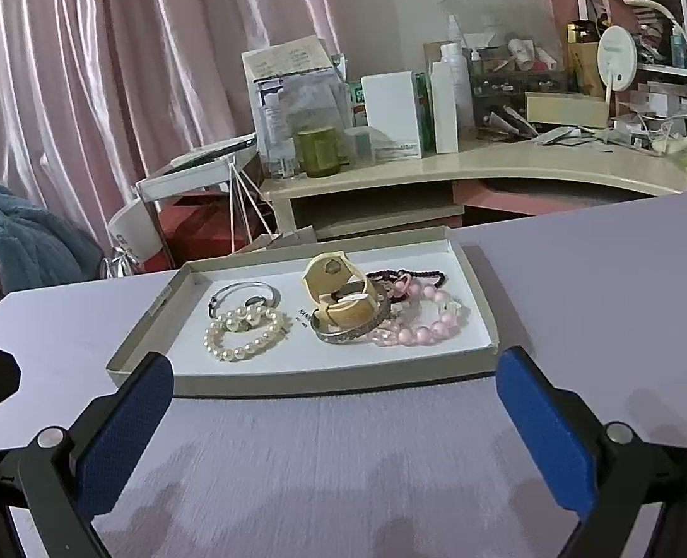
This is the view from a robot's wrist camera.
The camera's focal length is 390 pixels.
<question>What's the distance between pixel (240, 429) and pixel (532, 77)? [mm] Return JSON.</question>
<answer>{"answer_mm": 1062}</answer>
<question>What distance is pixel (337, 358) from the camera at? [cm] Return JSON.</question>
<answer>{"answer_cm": 29}</answer>
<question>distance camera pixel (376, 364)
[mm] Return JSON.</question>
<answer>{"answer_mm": 236}</answer>
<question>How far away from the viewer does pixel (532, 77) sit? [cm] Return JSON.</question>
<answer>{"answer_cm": 86}</answer>
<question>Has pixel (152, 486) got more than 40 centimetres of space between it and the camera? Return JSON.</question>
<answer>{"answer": false}</answer>
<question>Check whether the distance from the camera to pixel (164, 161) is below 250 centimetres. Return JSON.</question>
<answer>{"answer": true}</answer>
